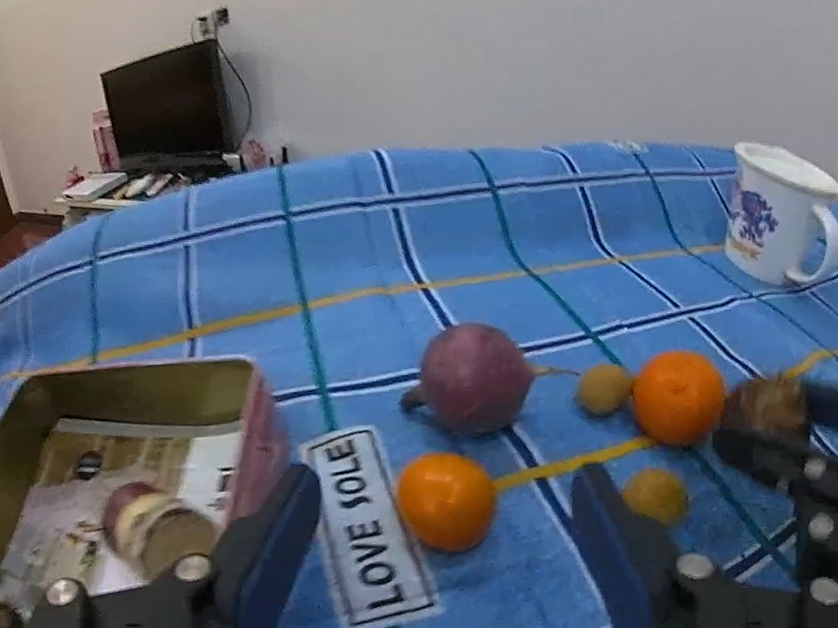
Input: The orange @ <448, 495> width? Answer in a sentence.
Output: The true width of the orange @ <448, 495> is 36 mm.
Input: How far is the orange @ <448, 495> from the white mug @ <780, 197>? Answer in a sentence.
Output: As the crow flies, the orange @ <448, 495> to the white mug @ <780, 197> is 327 mm.
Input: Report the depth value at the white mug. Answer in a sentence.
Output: The white mug sits 286 mm from the camera.
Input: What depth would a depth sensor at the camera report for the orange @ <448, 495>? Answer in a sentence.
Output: The orange @ <448, 495> sits 165 mm from the camera.
